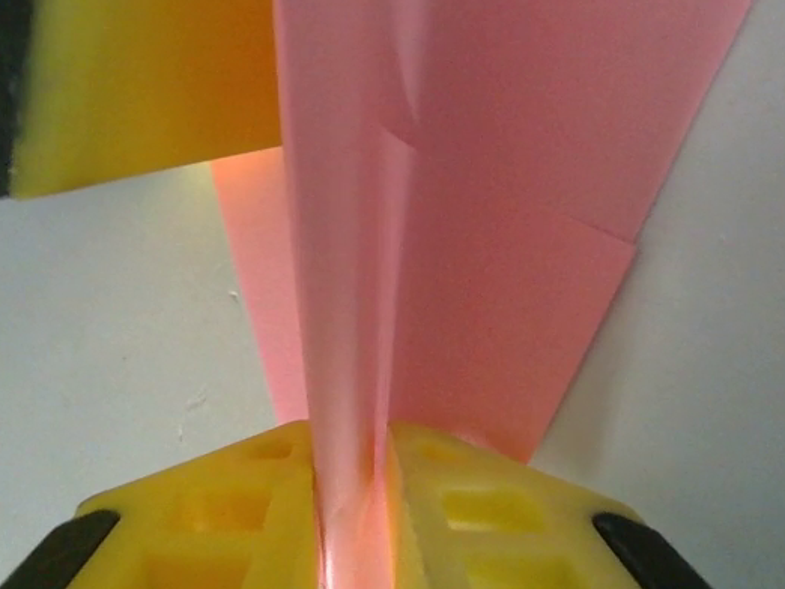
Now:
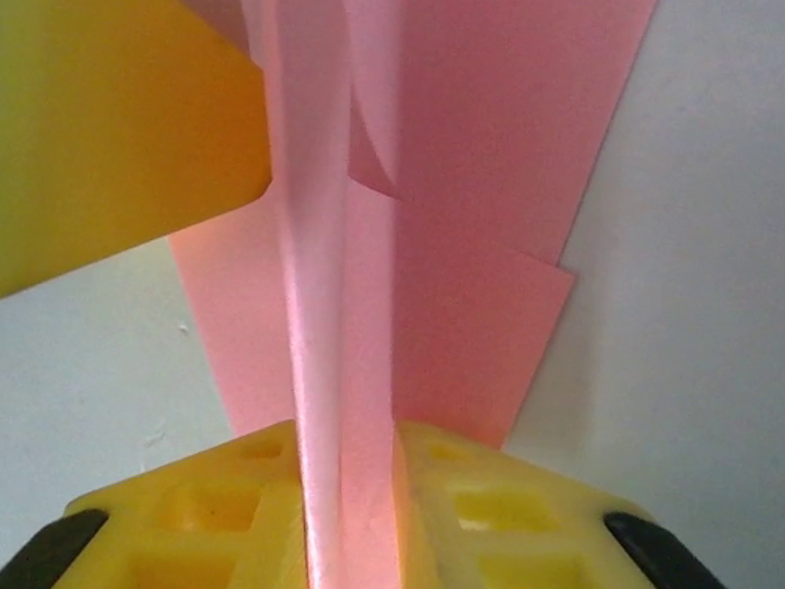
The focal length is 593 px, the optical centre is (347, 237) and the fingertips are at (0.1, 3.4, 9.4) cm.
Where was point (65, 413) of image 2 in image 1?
[108, 368]
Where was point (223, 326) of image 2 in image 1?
[274, 294]
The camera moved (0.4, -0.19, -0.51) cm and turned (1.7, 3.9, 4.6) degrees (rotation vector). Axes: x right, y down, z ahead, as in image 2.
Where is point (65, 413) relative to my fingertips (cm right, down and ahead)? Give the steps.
Same point in image 1: (108, 368)
Lens distortion: small
With the camera's turn undone = (108, 368) rotated by (-1.7, -3.9, -4.6) degrees = (70, 412)
Shift in x = 70 - 65 = 5 px, too small to triangulate
Depth ≈ 14.6 cm
Right of the camera = (x - centre x) * depth / focal length = (65 - 347) * 14.6 / 593 = -6.9 cm
Down from the camera = (y - centre y) * depth / focal length = (413 - 237) * 14.6 / 593 = 4.3 cm
Offset = (right, down, depth) - fingertips = (-6.9, 4.3, 14.6) - (0.1, 3.4, 9.4) = (-7.0, 0.9, 5.2) cm
Between the fingers? no
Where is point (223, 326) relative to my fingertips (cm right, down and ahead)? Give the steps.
Same point in image 1: (274, 294)
Lens distortion: small
With the camera's turn undone = (274, 294) rotated by (-1.7, -3.9, -4.6) degrees = (238, 320)
Shift in x = 238 - 223 = 15 px
Pixels from centre = 238 - 347 = -109 px
Depth = (focal length * move right - pixels from centre * move ahead) / shift = (593 * 0.4 - (-109) * (-0.51)) / 15 = (237.2 - 55.59) / 15 = 181.61 / 15 = 12.1 cm
Right of the camera = (x - centre x) * depth / focal length = (223 - 347) * 12.1 / 593 = -2.5 cm
Down from the camera = (y - centre y) * depth / focal length = (326 - 237) * 12.1 / 593 = 1.8 cm
Offset = (right, down, depth) - fingertips = (-2.5, 1.8, 12.1) - (0.1, 3.4, 9.4) = (-2.6, -1.6, 2.7) cm
Between the fingers? no
